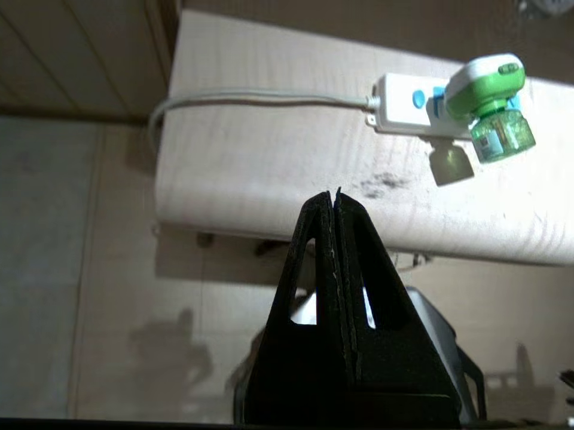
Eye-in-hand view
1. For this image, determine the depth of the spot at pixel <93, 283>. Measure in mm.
About 1116 mm.
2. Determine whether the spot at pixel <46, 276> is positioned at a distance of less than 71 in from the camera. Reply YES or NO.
YES.
